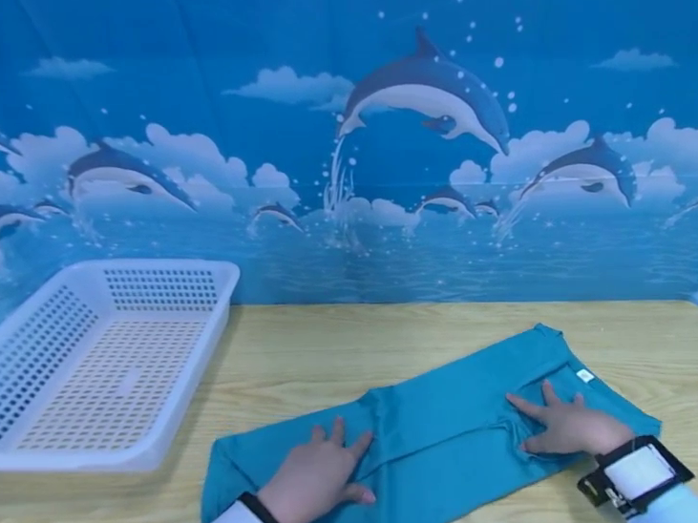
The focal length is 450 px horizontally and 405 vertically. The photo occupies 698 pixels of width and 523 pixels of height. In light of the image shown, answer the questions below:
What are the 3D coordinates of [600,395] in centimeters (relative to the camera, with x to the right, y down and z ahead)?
(33.6, 19.9, 56.3)

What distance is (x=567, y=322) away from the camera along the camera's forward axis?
688 mm

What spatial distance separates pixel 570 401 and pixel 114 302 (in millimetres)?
693

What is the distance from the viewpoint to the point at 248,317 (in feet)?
2.466

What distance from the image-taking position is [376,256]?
673mm

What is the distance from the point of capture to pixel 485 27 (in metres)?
0.437

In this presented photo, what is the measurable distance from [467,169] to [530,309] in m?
0.316

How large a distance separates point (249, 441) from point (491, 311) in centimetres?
41.9

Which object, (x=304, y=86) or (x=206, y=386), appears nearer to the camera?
(x=304, y=86)

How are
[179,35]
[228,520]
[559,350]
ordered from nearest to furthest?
[228,520] < [179,35] < [559,350]

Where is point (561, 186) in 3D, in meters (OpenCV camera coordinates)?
(0.275, -0.107, 0.563)

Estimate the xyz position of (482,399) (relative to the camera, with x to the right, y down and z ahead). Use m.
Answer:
(0.174, 0.200, 0.569)

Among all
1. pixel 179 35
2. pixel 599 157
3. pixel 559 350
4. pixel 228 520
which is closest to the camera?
pixel 228 520

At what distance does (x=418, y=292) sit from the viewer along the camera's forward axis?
735 millimetres

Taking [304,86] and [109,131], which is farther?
[109,131]

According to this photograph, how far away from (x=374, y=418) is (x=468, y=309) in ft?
0.891

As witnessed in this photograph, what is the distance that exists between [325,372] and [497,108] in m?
0.435

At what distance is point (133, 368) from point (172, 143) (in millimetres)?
348

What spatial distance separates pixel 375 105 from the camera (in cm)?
50.2

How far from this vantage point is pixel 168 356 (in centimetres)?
68.3

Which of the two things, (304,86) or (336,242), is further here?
(336,242)

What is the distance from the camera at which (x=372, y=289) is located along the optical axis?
734 mm

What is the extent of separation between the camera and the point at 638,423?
51.4 cm
